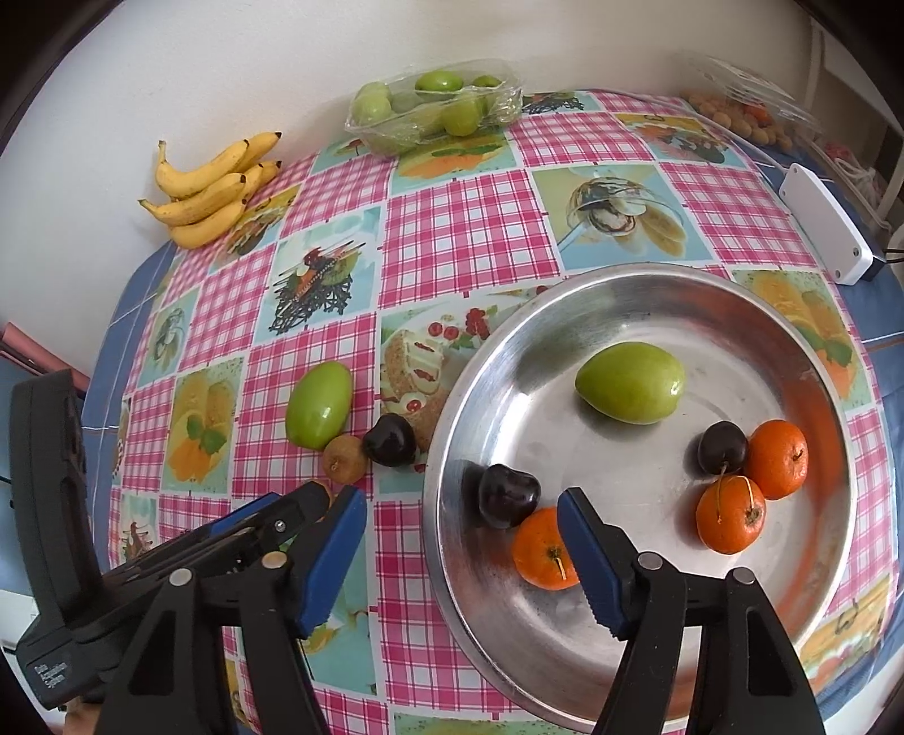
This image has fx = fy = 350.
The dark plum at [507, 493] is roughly 1.1 inches across.
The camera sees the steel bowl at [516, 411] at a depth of 6.9 inches.
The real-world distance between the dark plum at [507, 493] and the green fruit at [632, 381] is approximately 3.0 inches.
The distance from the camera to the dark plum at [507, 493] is 5.8 inches.
